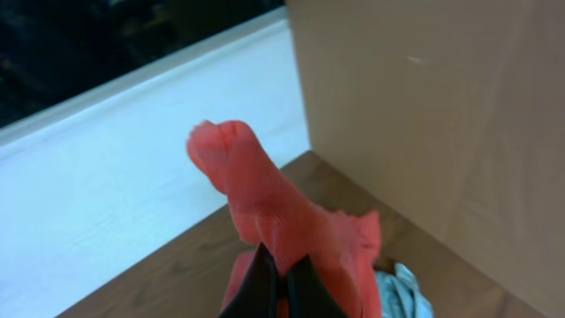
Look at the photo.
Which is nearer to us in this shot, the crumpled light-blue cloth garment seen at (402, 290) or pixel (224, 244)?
the crumpled light-blue cloth garment seen at (402, 290)
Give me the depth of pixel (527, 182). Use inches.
14.2 inches
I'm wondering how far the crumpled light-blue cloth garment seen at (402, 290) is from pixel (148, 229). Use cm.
52.9 centimeters
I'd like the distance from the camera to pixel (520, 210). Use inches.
15.3 inches
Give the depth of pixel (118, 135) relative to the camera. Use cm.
50.8 centimeters
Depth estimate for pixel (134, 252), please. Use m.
0.638 meters
